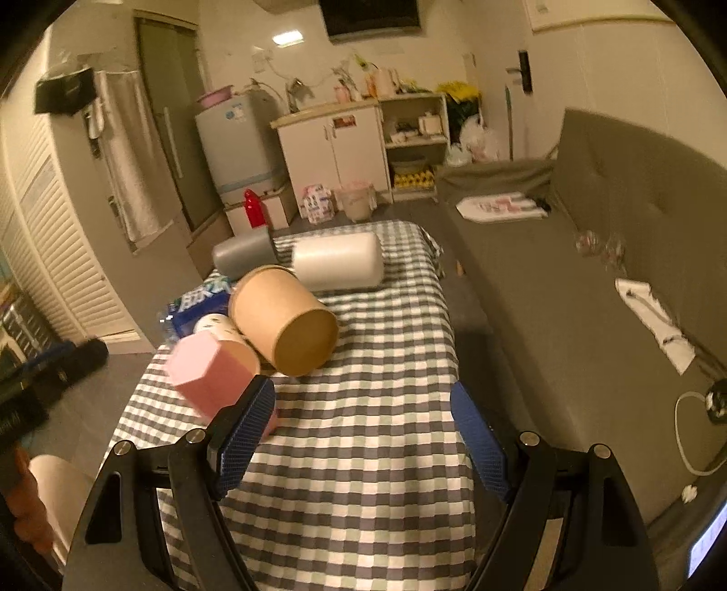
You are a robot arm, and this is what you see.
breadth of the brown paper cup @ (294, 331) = 7.1 cm
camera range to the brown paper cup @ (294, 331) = 23.1 cm
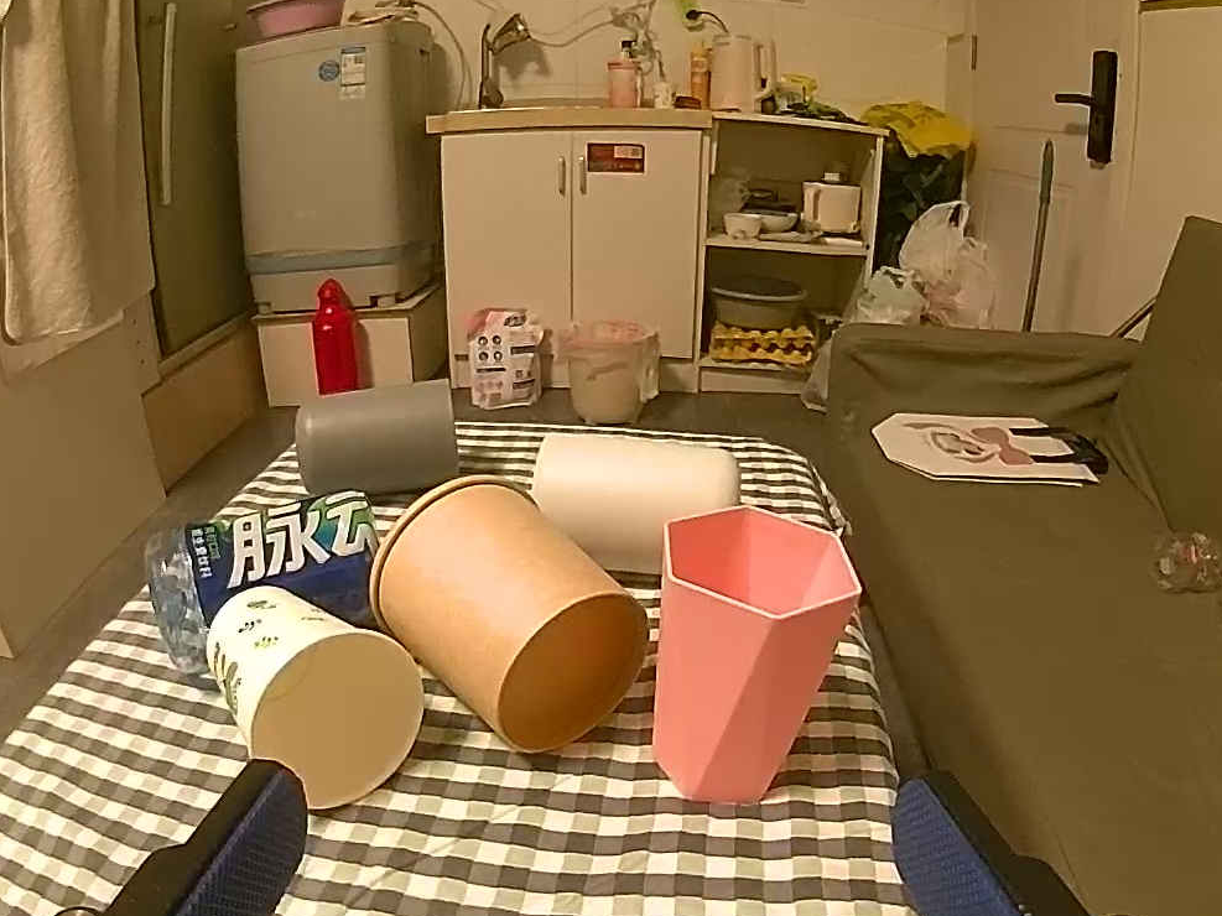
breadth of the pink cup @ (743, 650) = 5.7 cm
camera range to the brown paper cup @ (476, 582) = 28.0 cm
